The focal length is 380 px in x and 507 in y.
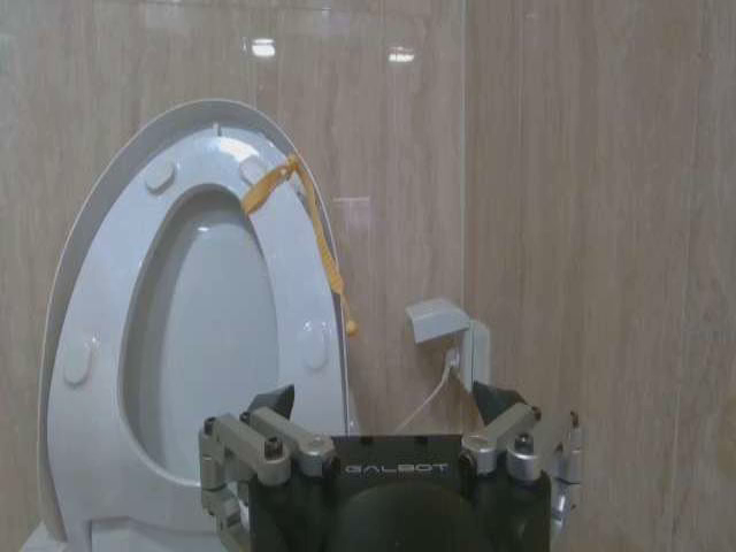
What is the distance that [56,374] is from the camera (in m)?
0.46

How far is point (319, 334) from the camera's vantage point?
0.49m

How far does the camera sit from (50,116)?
741mm

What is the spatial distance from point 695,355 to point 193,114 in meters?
0.66

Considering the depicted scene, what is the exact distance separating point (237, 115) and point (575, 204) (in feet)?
1.63

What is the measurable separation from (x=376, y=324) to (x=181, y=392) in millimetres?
430

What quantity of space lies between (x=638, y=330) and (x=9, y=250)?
1062 mm

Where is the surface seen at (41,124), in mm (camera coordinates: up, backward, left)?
(226, -738, 665)

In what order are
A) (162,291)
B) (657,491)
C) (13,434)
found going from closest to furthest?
(657,491) → (162,291) → (13,434)

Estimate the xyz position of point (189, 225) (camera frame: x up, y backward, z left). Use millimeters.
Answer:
(54, -543, 269)

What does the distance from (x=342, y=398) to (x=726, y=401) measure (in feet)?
1.23

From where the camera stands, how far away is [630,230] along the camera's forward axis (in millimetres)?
385

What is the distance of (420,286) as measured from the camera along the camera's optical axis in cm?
85.0

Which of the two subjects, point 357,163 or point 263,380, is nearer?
point 263,380

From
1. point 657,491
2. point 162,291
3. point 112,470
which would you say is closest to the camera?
point 657,491

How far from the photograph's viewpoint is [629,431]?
1.265ft

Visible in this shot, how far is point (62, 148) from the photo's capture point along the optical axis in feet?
2.44

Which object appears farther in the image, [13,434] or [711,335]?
[13,434]

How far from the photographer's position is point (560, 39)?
50.4cm

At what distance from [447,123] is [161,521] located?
2.546 feet

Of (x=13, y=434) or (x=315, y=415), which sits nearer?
(x=315, y=415)

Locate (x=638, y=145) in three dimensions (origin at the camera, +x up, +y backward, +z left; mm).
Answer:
(100, -376, -276)

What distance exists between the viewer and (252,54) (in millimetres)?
791
